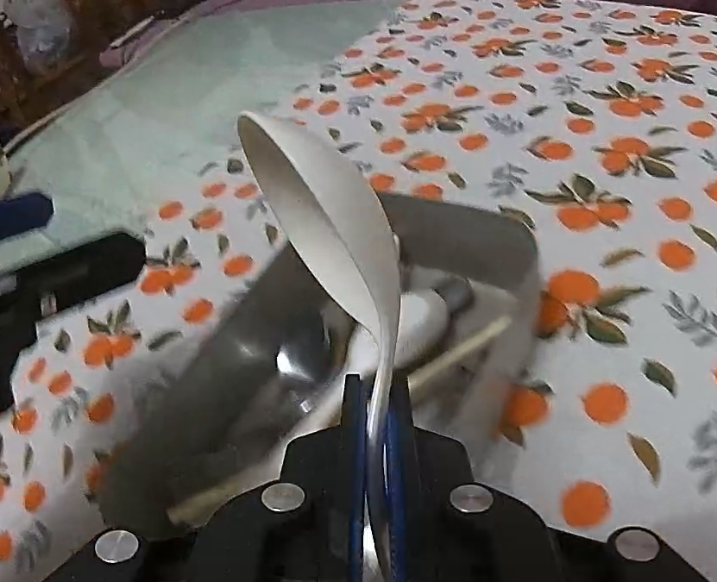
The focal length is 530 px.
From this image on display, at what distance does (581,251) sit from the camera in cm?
27.8

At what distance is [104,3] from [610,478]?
1.95m

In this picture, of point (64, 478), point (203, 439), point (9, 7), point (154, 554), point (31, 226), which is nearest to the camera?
point (154, 554)

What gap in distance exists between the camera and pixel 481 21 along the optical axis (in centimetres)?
52.7

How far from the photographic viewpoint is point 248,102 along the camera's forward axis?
53.9 centimetres

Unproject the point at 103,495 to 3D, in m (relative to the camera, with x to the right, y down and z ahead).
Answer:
(-0.105, 0.086, 0.191)

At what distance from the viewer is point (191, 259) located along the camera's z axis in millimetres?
372

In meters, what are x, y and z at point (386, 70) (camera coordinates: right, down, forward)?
(0.028, -0.219, 0.497)

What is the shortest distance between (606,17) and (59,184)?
2.156ft

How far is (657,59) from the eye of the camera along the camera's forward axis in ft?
1.29

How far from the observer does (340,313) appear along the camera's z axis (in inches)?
11.60

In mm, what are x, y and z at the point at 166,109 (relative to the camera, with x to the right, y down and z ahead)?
(-245, -227, 614)

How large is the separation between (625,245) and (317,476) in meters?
0.25

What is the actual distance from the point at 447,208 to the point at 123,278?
6.18 inches

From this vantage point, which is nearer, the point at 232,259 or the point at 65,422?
the point at 65,422

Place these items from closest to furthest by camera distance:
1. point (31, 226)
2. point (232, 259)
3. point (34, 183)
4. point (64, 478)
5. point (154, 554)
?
point (154, 554) < point (31, 226) < point (64, 478) < point (232, 259) < point (34, 183)

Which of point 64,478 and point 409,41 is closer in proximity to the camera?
point 64,478

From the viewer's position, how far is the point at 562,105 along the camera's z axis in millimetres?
378

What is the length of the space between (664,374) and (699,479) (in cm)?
5.5

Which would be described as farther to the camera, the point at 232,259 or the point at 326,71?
the point at 326,71

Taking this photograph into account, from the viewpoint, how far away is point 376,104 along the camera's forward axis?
0.45 metres

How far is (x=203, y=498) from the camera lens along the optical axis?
234 mm

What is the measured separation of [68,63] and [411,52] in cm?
160.6
